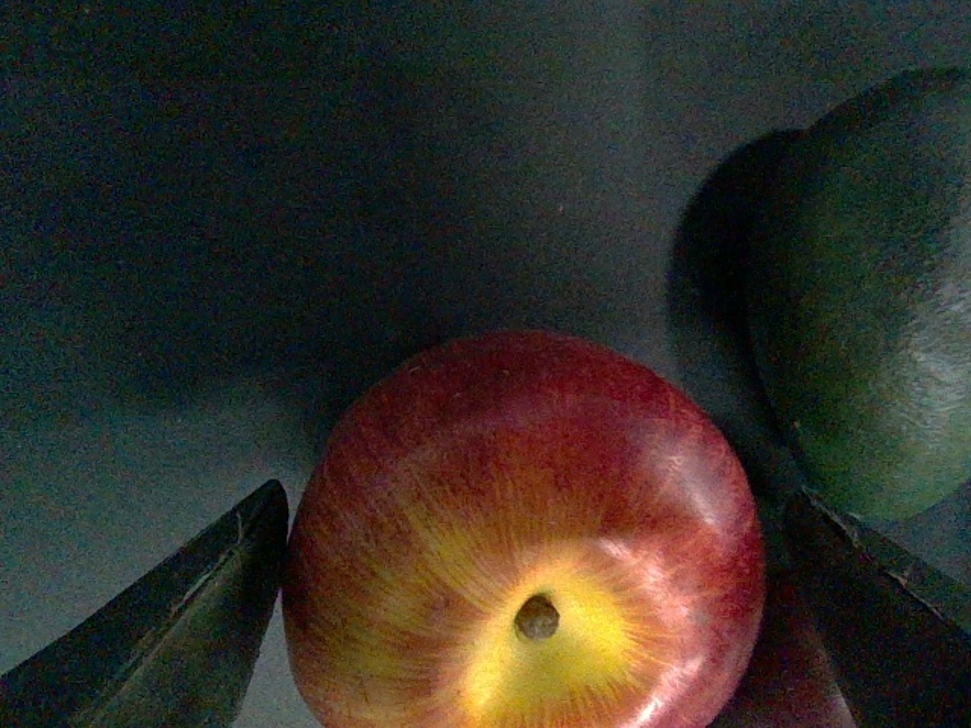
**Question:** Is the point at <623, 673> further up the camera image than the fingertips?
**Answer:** no

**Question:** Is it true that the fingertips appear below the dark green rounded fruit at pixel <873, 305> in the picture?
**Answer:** yes

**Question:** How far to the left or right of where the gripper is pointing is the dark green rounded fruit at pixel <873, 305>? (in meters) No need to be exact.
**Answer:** right 0.06 m

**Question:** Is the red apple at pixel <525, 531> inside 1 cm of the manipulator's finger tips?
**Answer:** no

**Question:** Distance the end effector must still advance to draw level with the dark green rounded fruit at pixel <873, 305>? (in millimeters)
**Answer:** 24 mm

